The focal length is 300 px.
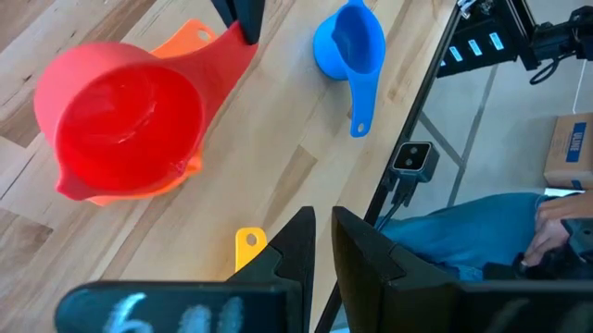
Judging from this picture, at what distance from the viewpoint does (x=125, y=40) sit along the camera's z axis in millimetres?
236

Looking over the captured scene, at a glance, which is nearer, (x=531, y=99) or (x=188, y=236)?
(x=188, y=236)

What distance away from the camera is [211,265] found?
275 millimetres

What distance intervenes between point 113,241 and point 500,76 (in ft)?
10.040

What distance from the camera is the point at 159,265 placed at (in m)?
0.250

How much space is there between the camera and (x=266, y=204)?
30.6cm

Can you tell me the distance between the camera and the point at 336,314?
357mm

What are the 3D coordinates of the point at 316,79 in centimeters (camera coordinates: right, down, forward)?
(2.0, -10.3, 34.1)

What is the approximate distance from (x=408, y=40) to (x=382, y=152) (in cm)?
17.5

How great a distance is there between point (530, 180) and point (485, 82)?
122.6 centimetres

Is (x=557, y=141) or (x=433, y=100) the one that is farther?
(x=557, y=141)

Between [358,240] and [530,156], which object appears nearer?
[358,240]

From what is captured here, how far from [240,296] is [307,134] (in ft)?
0.998

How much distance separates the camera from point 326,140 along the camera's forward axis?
34.9 centimetres

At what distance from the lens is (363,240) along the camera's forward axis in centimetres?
7.7

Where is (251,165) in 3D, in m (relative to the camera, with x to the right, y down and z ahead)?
(-0.046, -0.004, 0.297)

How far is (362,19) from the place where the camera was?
32.5cm
